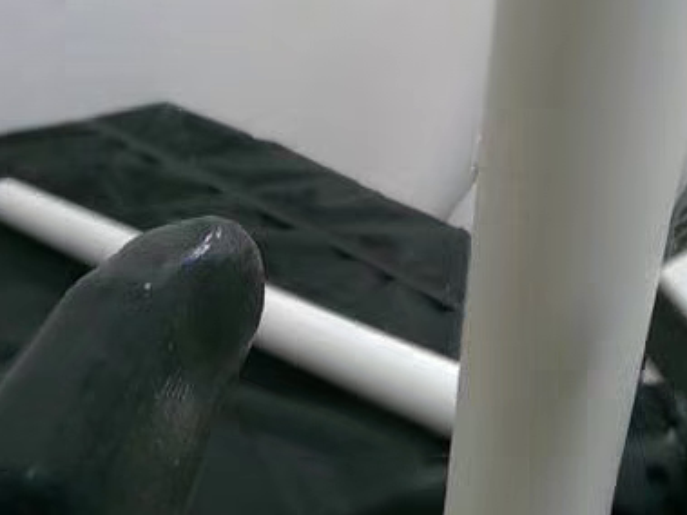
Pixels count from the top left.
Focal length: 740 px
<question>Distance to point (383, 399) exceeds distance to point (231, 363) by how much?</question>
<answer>32.0cm.</answer>
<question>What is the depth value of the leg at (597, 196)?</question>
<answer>7.9cm.</answer>
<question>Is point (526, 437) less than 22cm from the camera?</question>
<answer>Yes.</answer>
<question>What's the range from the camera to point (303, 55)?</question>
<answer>86.2cm.</answer>
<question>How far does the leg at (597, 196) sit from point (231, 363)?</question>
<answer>4.9cm.</answer>
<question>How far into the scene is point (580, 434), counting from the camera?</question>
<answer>9.3cm.</answer>
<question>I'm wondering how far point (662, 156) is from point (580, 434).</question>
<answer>3.7cm.</answer>
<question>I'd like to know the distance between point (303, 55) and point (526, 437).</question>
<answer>81.4cm.</answer>
